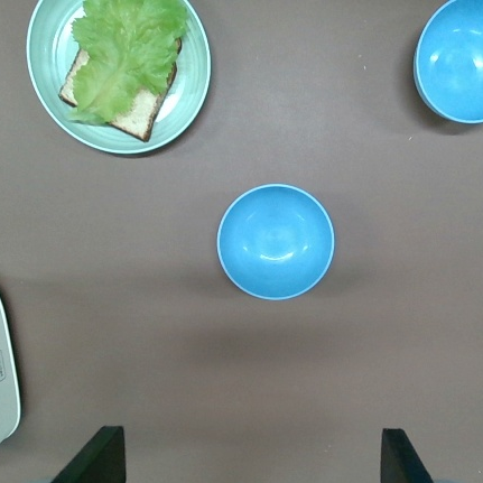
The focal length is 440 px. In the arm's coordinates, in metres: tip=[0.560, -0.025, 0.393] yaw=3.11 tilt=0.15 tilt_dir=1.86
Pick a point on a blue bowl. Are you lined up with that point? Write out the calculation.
Blue bowl: pixel (275, 238)
Spot straight below the gripper: (259, 254)
Gap right in the image ≈ 0.019 m
Gap up in the image ≈ 0.020 m
Image right, in the arm's axes = (cos(yaw), sin(yaw)) = (cos(3.11), sin(3.11)) = (-1.000, 0.032)
Image up, in the arm's axes = (-sin(yaw), cos(yaw)) = (-0.032, -1.000)
Move = gap right × image right + gap up × image up = 0.019 × (-1.000, 0.032) + 0.020 × (-0.032, -1.000) = (-0.020, -0.019) m
Goal = tip + move = (0.560, -0.025) + (-0.020, -0.019) = (0.540, -0.044) m
Length of the move = √((-0.020)² + (-0.019)²) = 0.028 m
Lined up (within 0.02 m)? 0.028 ≥ 0.02, so no
